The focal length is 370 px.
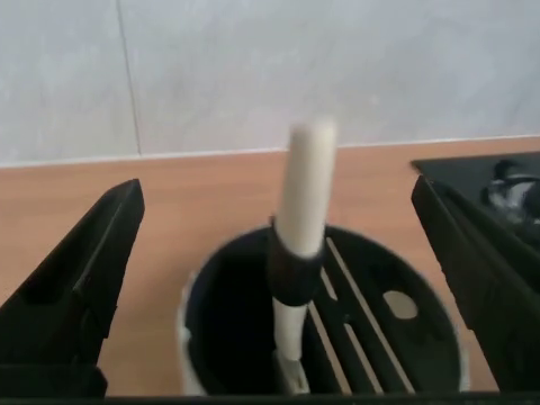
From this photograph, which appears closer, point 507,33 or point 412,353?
point 412,353

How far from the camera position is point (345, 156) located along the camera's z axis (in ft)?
2.249

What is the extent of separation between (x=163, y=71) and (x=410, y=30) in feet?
1.331

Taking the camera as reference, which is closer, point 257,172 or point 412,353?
point 412,353

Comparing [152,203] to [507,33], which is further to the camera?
[507,33]

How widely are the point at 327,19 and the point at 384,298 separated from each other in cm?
50.7

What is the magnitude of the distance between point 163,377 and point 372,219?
1.171 ft

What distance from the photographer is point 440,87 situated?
698mm

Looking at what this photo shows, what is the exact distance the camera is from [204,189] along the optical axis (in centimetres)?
55.4

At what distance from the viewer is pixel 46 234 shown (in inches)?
17.31

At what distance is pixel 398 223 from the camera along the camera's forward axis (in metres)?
0.545

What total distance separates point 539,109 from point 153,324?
875 mm

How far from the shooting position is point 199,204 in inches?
20.62

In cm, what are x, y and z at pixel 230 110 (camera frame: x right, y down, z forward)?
(-7.0, -15.9, 63.3)

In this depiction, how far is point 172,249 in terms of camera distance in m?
0.448

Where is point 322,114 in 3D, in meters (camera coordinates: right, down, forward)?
(0.095, -0.162, 0.679)

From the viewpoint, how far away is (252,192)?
56.3cm

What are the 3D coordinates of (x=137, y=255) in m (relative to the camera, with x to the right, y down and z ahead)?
(-0.159, 0.064, 0.431)

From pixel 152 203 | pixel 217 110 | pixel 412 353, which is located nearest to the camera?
pixel 412 353

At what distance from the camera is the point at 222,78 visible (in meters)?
0.593

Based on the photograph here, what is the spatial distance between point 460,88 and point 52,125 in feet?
2.404

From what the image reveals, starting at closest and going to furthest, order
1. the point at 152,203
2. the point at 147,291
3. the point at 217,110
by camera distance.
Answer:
the point at 147,291 < the point at 152,203 < the point at 217,110

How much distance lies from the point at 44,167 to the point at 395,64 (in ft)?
1.975
